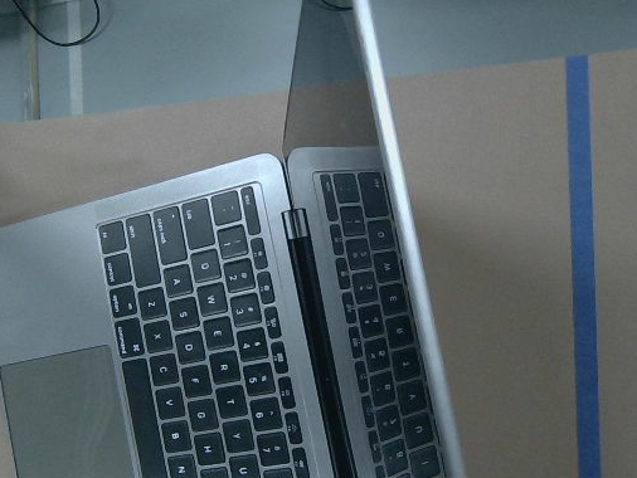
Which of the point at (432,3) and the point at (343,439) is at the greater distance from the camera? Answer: the point at (432,3)
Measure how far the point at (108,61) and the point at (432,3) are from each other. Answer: 79 cm
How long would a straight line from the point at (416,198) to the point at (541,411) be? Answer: 12 cm
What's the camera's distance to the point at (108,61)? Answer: 147 cm
